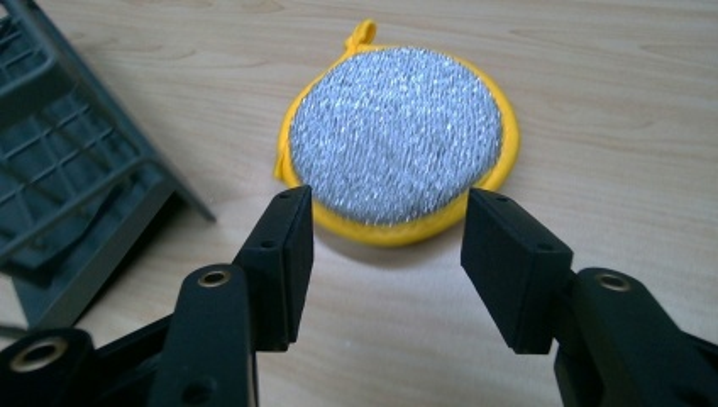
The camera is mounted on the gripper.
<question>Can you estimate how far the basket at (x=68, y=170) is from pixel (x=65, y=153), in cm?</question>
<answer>Around 1.6 centimeters, point to point.</answer>
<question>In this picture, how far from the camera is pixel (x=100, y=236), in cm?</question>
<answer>16.3 centimeters from the camera.</answer>
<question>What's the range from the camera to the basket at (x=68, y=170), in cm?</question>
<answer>I'd estimate 20.1 centimeters.</answer>
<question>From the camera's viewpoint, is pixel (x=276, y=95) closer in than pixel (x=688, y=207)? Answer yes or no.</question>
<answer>No.</answer>
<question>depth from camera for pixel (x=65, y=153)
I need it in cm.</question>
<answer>20.9 centimeters from the camera.</answer>
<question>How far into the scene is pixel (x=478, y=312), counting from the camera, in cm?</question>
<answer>Close to 15.7 centimeters.</answer>
